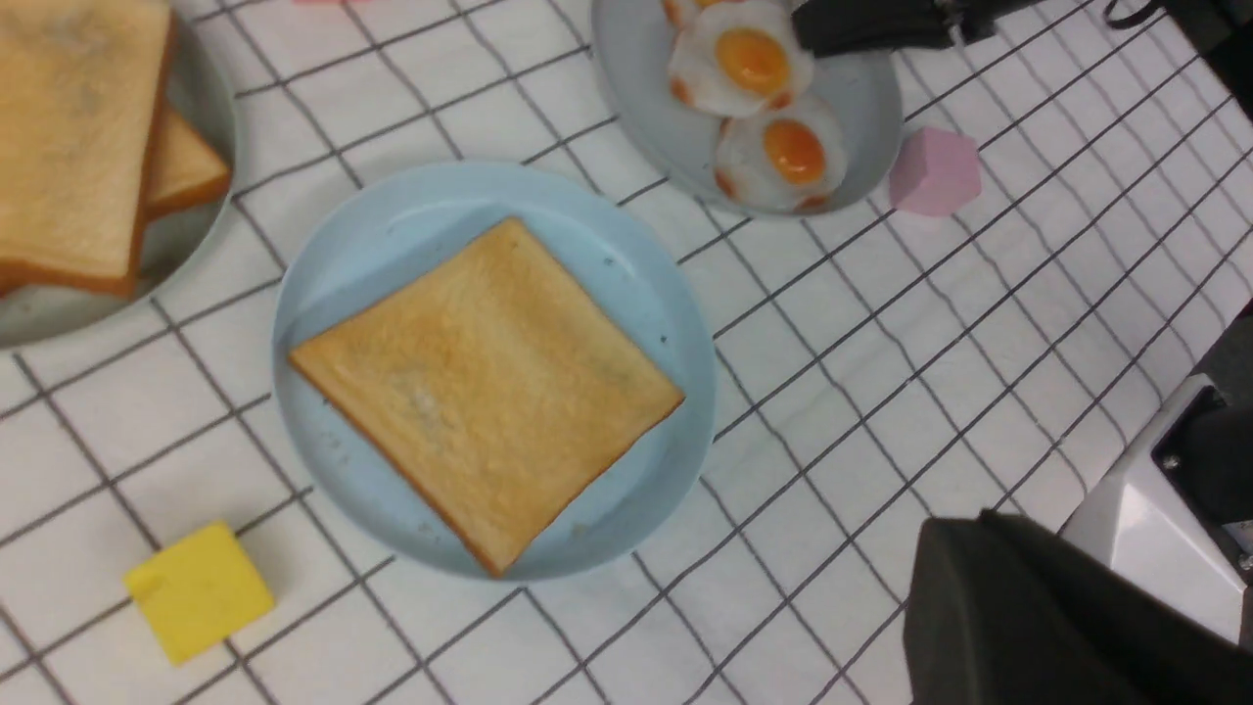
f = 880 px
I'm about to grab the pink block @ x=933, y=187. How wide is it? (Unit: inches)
1.8 inches
